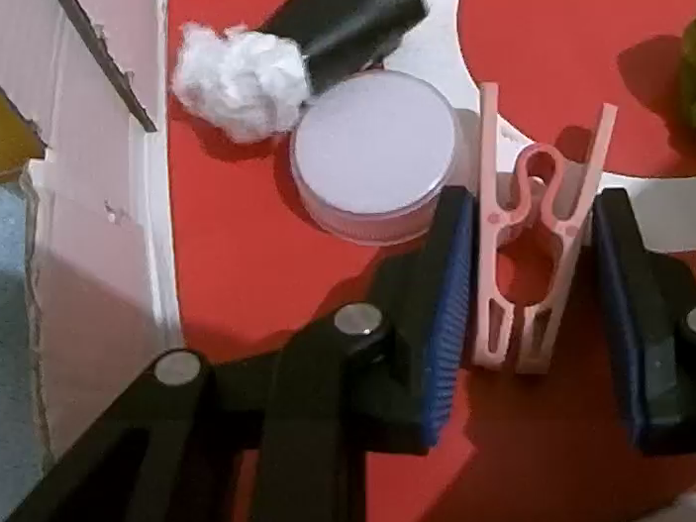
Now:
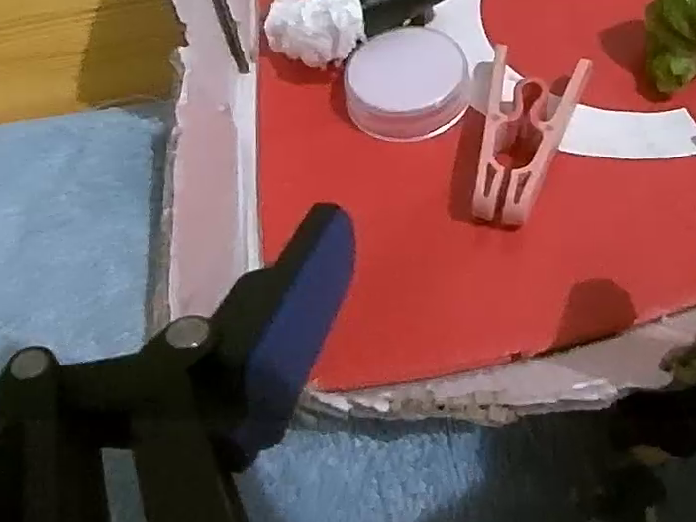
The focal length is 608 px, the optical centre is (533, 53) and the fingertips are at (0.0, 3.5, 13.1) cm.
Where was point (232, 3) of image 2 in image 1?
[119, 51]
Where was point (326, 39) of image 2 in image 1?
[257, 111]
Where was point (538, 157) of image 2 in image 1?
[558, 277]
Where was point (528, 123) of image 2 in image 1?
[540, 224]
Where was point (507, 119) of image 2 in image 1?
[511, 219]
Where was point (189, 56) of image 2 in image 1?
[46, 171]
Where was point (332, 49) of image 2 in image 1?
[268, 121]
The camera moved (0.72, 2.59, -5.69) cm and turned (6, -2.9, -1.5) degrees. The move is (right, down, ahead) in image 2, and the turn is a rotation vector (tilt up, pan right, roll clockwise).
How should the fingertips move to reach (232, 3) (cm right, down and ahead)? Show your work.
Match in image 1: (119, 51)
Lens distortion: significant, but it mostly cancels in the depth
Corrected for the turn = (119, 51) rotated by (-6, 2.9, 1.5) degrees = (160, 104)
Disparity in y = 104 - 3 = 101 px
Pixels from centre = 104 - 53 = 51 px
Depth = (focal length * move down - pixels from centre * move ahead) / disparity = (608 * 2.59 - 51 * (-5.69)) / 101 = (1574.72 - (-290.19)) / 101 = 1864.91 / 101 = 18.5 cm
Right of the camera: about -10.1 cm
Down from the camera: about -1.7 cm
From the fingertips = (right, down, depth) - fingertips = (-10.1, -1.7, 18.5) - (0.0, 3.5, 13.1) = (-10.1, -5.2, 5.4) cm
Is that point where the fingertips would close? no
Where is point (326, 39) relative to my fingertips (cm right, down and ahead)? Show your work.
Match in image 1: (257, 111)
Lens distortion: significant, but it mostly cancels in the depth
Corrected for the turn = (257, 111) rotated by (-6, 2.9, 1.5) degrees = (287, 167)
Disparity in y = 167 - 39 = 128 px
Pixels from centre = 167 - 53 = 114 px
Depth = (focal length * move down - pixels from centre * move ahead) / disparity = (608 * 2.59 - 114 * (-5.69)) / 128 = (1574.72 - (-648.66)) / 128 = 2223.38 / 128 = 17.4 cm
Right of the camera: about -6.1 cm
Down from the camera: about -0.4 cm
From the fingertips = (right, down, depth) - fingertips = (-6.1, -0.4, 17.4) - (0.0, 3.5, 13.1) = (-6.1, -3.9, 4.3) cm
Is that point where the fingertips would close? no
